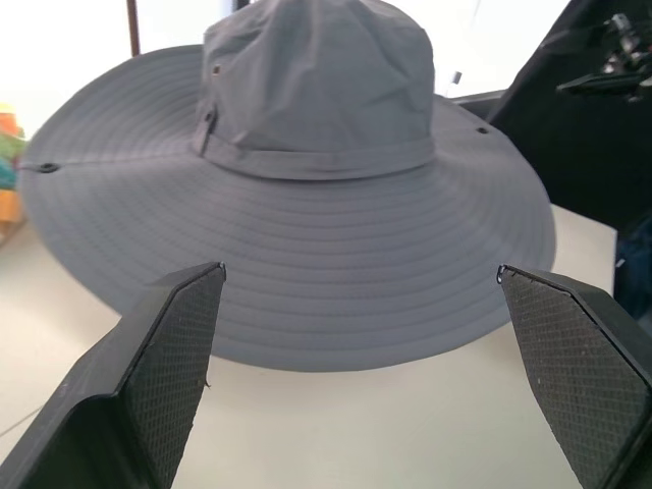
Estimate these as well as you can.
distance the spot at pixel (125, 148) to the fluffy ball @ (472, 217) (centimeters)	fluffy ball not visible
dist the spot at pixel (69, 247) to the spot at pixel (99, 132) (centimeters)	8.2
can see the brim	yes
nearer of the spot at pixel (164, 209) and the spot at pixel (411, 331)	spot at pixel (411, 331)
